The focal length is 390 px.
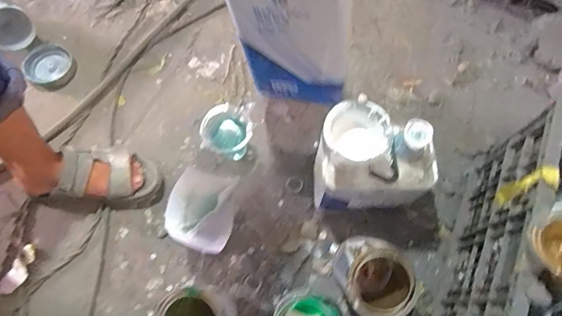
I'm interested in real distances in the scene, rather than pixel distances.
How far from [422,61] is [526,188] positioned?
1.459 ft

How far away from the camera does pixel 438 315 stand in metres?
0.658

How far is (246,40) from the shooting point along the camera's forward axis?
57.8 centimetres

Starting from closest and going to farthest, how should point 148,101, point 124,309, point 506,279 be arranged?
point 506,279, point 124,309, point 148,101

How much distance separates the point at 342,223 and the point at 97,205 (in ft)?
1.538

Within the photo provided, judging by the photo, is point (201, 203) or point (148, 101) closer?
point (201, 203)

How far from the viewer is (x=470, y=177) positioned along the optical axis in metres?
0.757

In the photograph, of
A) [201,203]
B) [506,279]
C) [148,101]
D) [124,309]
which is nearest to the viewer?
[506,279]

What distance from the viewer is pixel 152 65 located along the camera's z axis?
868 millimetres

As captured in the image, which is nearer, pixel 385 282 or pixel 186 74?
pixel 385 282

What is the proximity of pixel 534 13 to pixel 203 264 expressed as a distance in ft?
3.104

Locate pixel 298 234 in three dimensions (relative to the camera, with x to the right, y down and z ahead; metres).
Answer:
(0.031, 0.141, 0.717)

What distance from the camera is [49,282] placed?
0.700 m

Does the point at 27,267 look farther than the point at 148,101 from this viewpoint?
No

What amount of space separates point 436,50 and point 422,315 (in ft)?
1.862

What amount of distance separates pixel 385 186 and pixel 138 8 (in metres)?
0.699

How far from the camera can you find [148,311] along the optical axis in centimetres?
68.8

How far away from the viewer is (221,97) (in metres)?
0.839

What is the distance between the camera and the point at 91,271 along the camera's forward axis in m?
0.708

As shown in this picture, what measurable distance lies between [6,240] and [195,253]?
0.349 meters

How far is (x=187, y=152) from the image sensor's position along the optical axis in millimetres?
790

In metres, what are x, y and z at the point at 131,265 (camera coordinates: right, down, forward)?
(-0.270, 0.194, 0.710)

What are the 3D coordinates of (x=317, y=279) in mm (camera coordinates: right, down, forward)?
(65, 218, 701)
